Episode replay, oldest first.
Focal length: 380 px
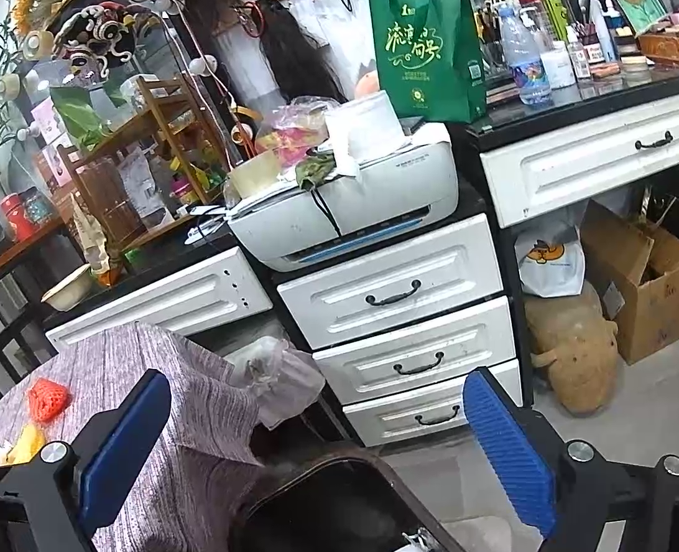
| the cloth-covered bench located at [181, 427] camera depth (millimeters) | 326 |
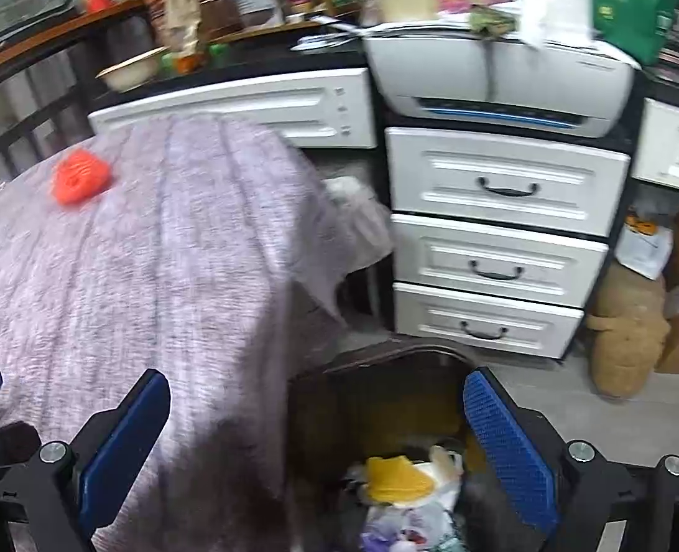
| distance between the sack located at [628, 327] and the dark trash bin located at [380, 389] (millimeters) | 671 |
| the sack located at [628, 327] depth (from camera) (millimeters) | 677 |
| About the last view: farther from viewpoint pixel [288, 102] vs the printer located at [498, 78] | pixel [288, 102] |
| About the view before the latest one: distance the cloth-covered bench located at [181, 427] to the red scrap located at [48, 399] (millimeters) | 289 |
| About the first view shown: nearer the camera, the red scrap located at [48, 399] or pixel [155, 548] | pixel [155, 548] |
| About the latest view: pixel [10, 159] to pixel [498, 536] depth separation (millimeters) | 708 |
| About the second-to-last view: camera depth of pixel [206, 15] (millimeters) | 800 |
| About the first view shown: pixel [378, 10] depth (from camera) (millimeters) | 604 |
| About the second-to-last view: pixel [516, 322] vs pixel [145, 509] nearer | pixel [145, 509] |
